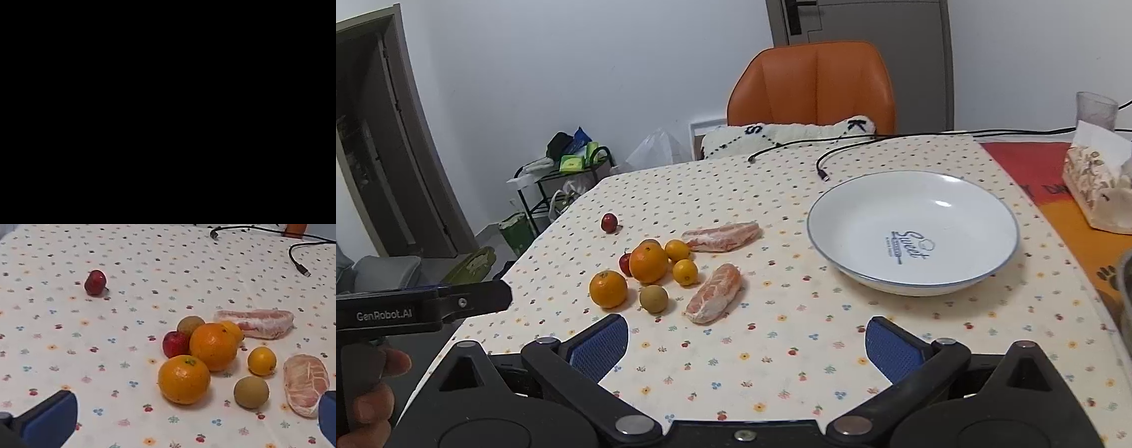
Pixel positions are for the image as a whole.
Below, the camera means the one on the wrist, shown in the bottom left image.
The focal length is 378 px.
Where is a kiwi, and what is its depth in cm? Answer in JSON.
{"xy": [251, 392], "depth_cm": 28.4}
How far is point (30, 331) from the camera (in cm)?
31.9
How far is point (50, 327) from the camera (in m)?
0.332
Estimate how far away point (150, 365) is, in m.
0.315
